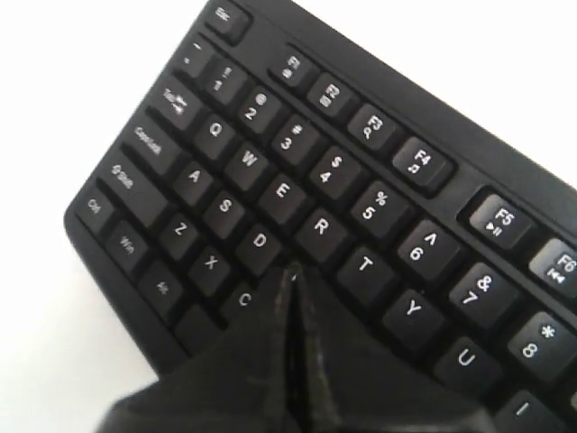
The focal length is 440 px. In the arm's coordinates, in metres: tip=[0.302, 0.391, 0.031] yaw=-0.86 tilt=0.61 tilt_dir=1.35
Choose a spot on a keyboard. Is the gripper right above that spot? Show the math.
Keyboard: pixel (277, 146)
Going straight down, the gripper lands at: (323, 311)
Gap right in the picture ≈ -0.018 m
Gap up in the picture ≈ 0.058 m
Picture right, in the arm's axes = (cos(yaw), sin(yaw)) = (cos(-0.86), sin(-0.86)) = (0.652, -0.758)
Picture up, in the arm's axes = (-sin(yaw), cos(yaw)) = (0.758, 0.652)
Move = gap right × picture right + gap up × picture up = -0.018 × (0.652, -0.758) + 0.058 × (0.758, 0.652) = (0.032, 0.051) m
Goal = tip + move = (0.302, 0.391) + (0.032, 0.051) = (0.334, 0.442) m
Distance to move = √(0.032² + 0.051²) = 0.060 m
Lined up (within 0.02 m)? 0.060 ≥ 0.02, so no
